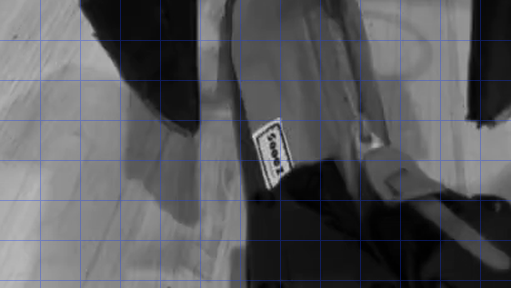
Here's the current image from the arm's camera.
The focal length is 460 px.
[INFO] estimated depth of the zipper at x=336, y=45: 19.7 centimeters
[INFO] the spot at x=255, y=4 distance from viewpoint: 22.0 centimeters
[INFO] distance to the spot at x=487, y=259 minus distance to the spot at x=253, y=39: -8.4 centimeters
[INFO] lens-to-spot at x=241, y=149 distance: 27.9 centimeters
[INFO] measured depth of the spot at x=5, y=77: 30.5 centimeters
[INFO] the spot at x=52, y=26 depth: 33.1 centimeters
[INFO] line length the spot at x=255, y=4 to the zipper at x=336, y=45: 4.8 centimeters
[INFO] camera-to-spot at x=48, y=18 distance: 33.5 centimeters
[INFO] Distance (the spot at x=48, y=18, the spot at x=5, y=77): 5.9 centimeters
